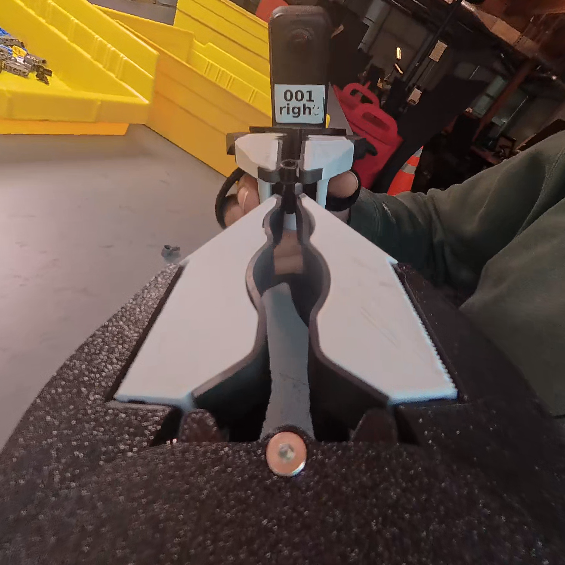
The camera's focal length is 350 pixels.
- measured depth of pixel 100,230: 27.8 cm.
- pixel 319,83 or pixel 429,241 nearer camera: Pixel 319,83.
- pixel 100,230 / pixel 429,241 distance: 34.2 cm.
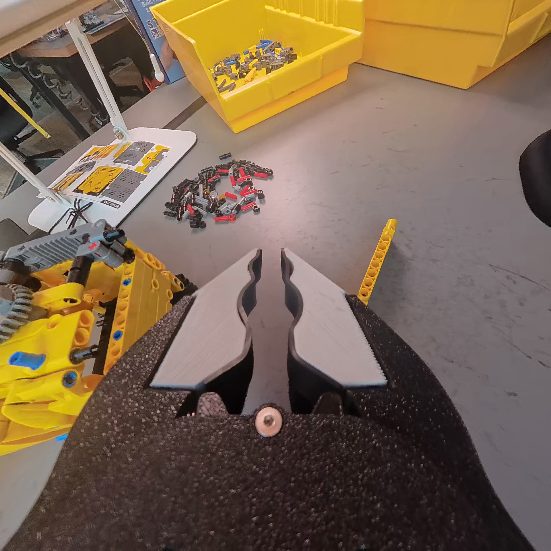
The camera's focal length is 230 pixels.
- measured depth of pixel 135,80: 199.3 cm.
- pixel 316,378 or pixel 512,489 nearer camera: Pixel 316,378.
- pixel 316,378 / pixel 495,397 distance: 13.6 cm.
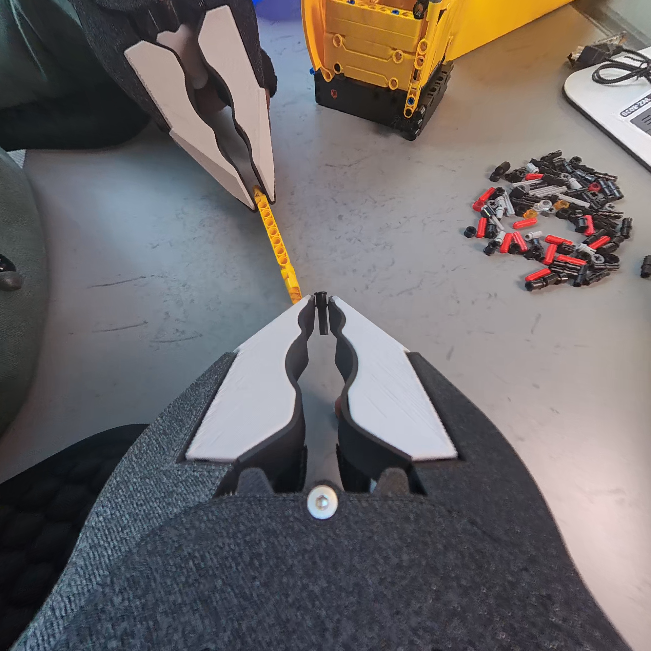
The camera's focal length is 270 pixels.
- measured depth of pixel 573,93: 24.1 cm.
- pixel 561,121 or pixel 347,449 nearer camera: Pixel 347,449.
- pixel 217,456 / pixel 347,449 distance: 3.5 cm.
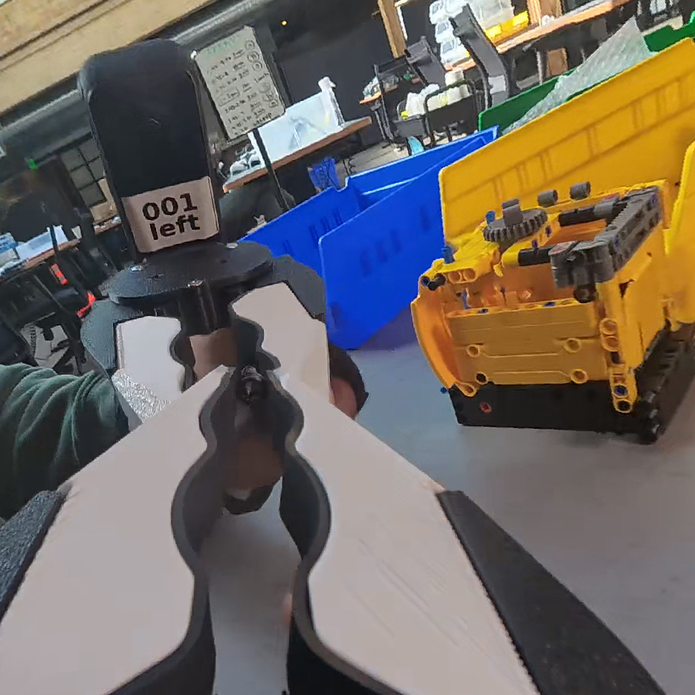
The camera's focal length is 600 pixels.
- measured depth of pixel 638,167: 58.2 cm.
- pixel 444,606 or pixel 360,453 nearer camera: Pixel 444,606.
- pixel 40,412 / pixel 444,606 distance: 37.1 cm.
